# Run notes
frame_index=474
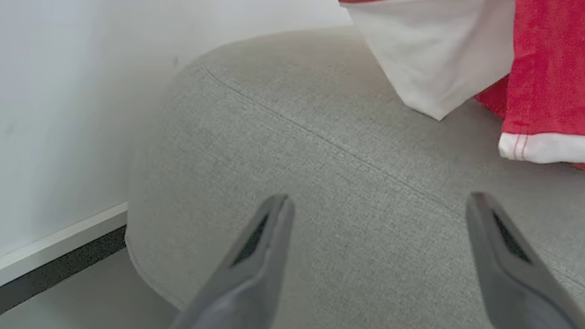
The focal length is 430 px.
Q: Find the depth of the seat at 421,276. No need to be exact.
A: Around 11 inches
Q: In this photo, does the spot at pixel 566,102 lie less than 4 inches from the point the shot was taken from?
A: No
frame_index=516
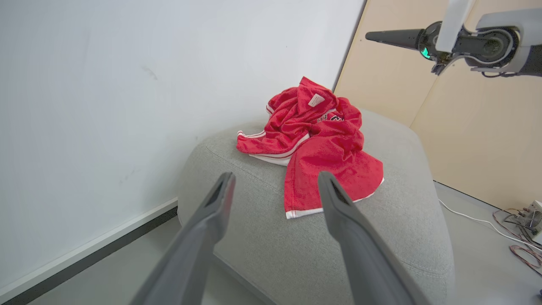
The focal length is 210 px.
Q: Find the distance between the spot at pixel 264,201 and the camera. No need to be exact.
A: Around 14 inches
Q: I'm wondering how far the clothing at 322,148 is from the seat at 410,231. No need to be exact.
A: Around 8 inches
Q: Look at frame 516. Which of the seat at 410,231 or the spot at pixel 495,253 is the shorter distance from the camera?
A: The seat at 410,231
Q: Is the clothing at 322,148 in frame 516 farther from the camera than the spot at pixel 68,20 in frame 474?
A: No
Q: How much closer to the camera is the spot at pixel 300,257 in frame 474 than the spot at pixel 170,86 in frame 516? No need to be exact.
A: 6 inches
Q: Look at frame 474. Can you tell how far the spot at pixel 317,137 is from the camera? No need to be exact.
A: Around 13 inches
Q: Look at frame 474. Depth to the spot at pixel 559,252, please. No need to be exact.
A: Around 10 inches
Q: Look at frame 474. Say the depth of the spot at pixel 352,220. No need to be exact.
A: Around 12 inches
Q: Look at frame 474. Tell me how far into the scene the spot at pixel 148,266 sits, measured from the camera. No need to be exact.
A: Around 17 inches
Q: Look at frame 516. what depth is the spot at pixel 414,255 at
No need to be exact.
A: Around 12 inches
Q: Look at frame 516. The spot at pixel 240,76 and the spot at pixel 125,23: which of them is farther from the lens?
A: The spot at pixel 240,76
